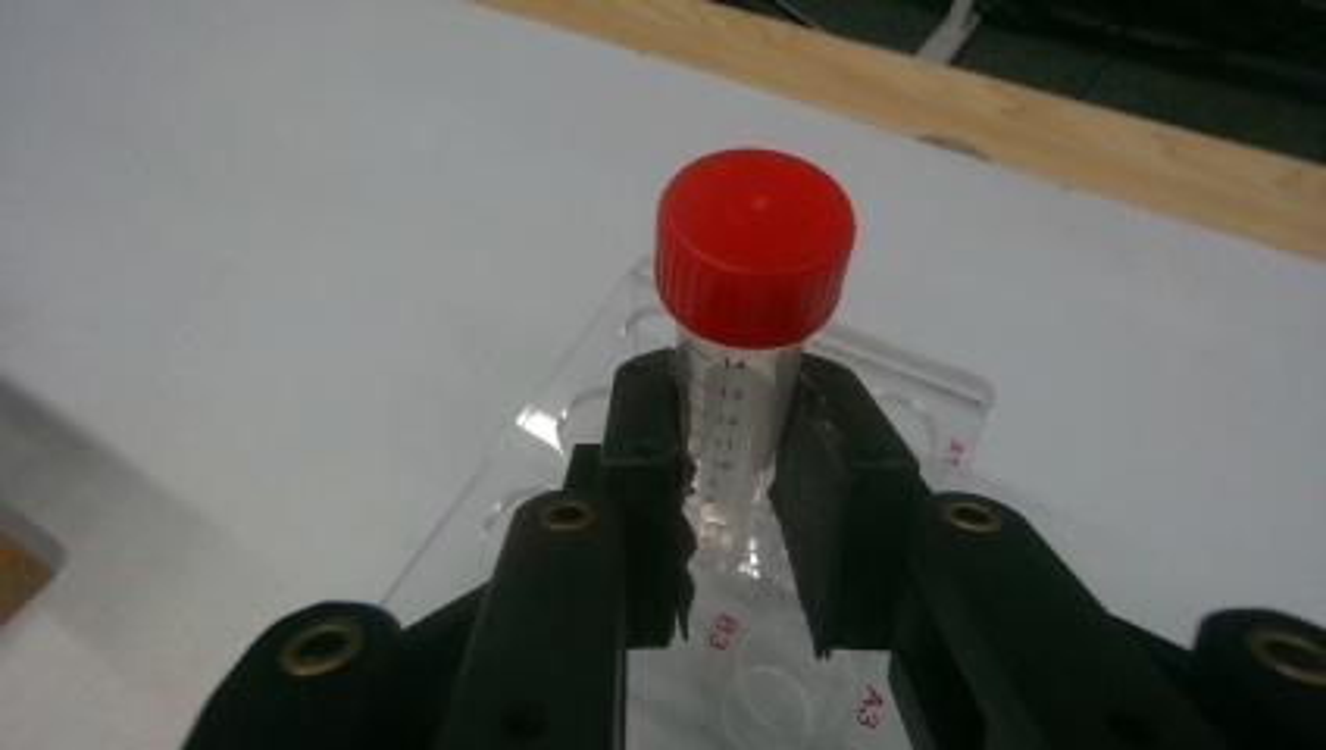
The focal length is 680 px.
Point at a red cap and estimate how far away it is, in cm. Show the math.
Pixel: (758, 226)
Endpoints: (755, 151), (755, 348)
Span in pixels = 348 - 151 = 197 px
Actual span: about 1.8 cm
Distance = focal length * actual span / span in pixels = 680 * 1.8 / 197 = 6.2 cm
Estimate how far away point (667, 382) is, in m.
0.09
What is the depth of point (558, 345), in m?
0.23
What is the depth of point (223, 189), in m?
0.28
